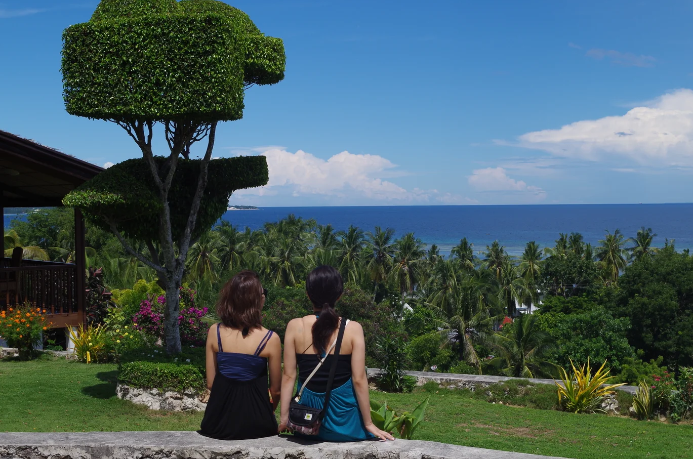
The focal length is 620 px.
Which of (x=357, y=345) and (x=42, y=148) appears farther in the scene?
(x=42, y=148)

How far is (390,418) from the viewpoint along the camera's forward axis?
16.5 feet

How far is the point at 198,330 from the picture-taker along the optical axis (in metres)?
13.7

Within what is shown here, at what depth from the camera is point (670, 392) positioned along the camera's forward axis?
37.7ft

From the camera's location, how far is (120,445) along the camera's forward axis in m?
4.11

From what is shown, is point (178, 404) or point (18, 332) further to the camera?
point (18, 332)

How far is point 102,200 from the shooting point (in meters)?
9.02

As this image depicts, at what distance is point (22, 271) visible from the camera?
14.4m

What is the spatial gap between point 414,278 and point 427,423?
5881 cm

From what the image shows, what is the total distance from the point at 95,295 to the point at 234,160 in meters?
9.15

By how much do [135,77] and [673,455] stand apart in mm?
8852

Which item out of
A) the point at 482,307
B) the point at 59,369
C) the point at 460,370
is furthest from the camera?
the point at 482,307

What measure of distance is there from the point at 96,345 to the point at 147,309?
1332 mm

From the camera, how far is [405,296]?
70.2 metres

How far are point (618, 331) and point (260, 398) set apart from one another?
3816 cm

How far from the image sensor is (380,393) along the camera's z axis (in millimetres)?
12267

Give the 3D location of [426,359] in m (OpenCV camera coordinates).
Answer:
(4.97, 8.07, 38.84)

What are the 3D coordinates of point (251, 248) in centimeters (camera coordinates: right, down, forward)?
(-990, 201, 6472)

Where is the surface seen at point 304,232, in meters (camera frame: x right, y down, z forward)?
(-5.12, 0.32, 75.87)

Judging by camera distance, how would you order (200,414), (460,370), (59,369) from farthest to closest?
(460,370)
(59,369)
(200,414)

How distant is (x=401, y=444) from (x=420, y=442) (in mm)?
198

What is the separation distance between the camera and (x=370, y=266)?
67569 mm

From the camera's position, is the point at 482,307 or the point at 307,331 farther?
the point at 482,307
